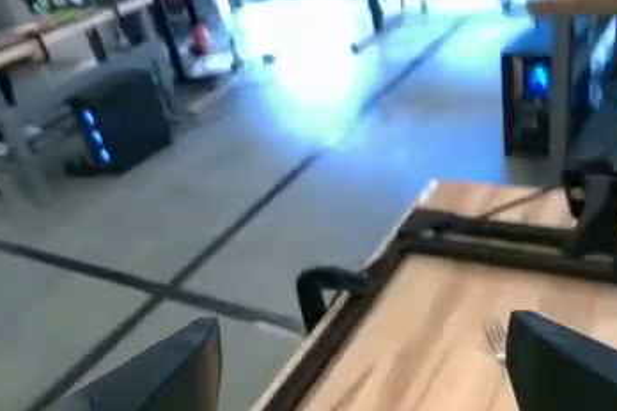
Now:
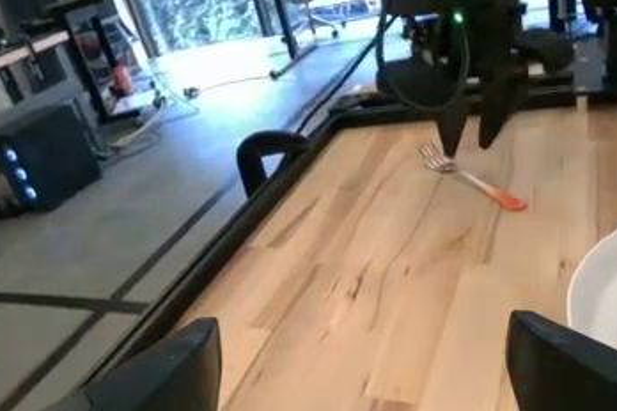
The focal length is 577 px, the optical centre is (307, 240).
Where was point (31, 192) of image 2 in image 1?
[105, 155]
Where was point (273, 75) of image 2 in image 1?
[355, 48]
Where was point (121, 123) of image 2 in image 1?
[197, 85]
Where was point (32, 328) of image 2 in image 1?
[96, 302]
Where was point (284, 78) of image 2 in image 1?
[365, 54]
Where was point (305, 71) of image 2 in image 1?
[388, 49]
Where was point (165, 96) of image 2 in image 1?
[243, 59]
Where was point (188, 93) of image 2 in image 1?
[266, 58]
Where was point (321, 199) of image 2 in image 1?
[376, 369]
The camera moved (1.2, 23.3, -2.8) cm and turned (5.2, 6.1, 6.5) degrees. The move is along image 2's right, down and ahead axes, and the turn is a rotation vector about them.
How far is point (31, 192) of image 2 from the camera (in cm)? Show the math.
Match in image 1: (105, 155)
Lens distortion: small
Without the rotation = (105, 155) rotated by (-5.2, -6.1, -6.5) degrees = (29, 233)
Disparity in y = 233 − 192 = 41 px
Pixels from centre = 233 − 240 = -7 px
Depth = (focal length × move down − pixels from centre × move ahead) / disparity = (577 × 23.3 − (-7) × (-2.8)) / 41 = (13444.1 − 19.6) / 41 = 13424.5 / 41 = 327.4 cm
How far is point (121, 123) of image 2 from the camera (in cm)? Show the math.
Match in image 1: (197, 85)
Lens distortion: small
Without the rotation = (197, 85) rotated by (-5.2, -6.1, -6.5) degrees = (120, 153)
Disparity in y = 153 − 123 = 30 px
Pixels from centre = 153 − 240 = -87 px
Depth = (focal length × move down − pixels from centre × move ahead) / disparity = (577 × 23.3 − (-87) × (-2.8)) / 30 = (13444.1 − 243.6) / 30 = 13200.5 / 30 = 440.0 cm
